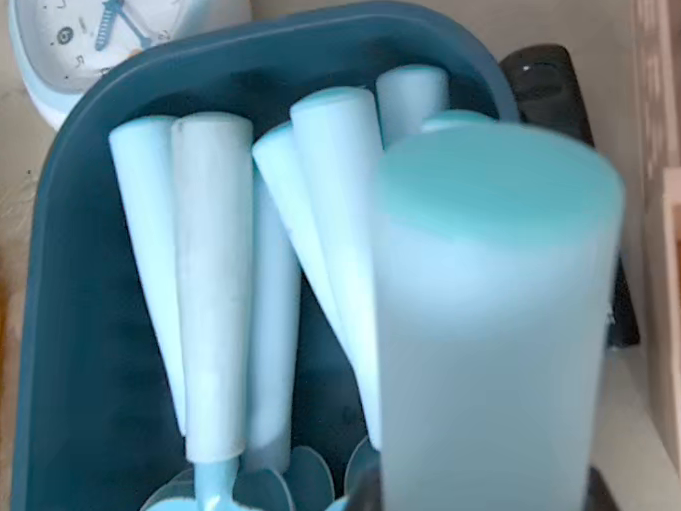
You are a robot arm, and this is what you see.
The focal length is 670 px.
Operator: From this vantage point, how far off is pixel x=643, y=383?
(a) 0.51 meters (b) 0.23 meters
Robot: b
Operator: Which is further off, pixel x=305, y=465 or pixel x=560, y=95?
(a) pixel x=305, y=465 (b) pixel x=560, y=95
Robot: a
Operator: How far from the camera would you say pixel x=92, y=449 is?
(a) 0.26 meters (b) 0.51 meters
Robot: a
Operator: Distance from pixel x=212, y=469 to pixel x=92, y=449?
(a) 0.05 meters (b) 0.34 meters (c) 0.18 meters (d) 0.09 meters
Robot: a
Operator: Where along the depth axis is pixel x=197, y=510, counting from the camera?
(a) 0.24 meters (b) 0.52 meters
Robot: a
